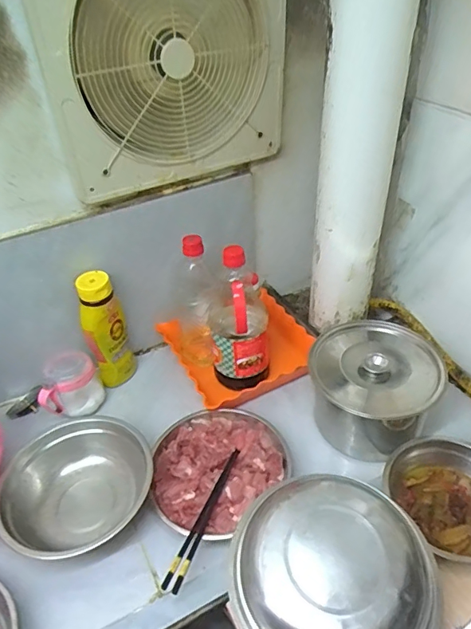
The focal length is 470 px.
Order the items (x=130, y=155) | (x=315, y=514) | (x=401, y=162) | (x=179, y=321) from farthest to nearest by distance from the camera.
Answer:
1. (x=179, y=321)
2. (x=401, y=162)
3. (x=130, y=155)
4. (x=315, y=514)

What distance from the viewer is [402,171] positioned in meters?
0.815

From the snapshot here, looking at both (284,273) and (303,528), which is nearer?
(303,528)

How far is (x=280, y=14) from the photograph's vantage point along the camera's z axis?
28.14 inches

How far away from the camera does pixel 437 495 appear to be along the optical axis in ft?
2.129

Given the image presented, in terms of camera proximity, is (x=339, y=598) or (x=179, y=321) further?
(x=179, y=321)

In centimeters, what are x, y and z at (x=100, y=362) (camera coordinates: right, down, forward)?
(-24.4, 8.6, 85.9)

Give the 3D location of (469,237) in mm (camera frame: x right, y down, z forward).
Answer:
(363, -120, 733)

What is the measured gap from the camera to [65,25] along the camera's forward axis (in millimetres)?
612

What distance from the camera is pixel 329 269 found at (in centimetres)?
82.0

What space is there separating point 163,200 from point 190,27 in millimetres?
258

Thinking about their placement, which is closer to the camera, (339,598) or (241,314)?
(339,598)

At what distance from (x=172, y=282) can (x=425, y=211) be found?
0.461m

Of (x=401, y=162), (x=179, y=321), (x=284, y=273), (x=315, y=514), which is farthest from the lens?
(x=284, y=273)

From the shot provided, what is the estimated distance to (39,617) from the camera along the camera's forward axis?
1.978 ft

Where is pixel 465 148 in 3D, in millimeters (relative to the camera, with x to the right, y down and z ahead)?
(334, -242, 689)

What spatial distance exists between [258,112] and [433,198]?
0.321 metres

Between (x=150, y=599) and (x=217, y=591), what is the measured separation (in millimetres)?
88

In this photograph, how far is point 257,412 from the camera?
823 millimetres

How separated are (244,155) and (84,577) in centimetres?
69.1

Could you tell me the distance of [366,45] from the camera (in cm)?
61.4

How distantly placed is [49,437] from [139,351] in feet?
0.896

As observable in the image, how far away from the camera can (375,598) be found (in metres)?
0.487
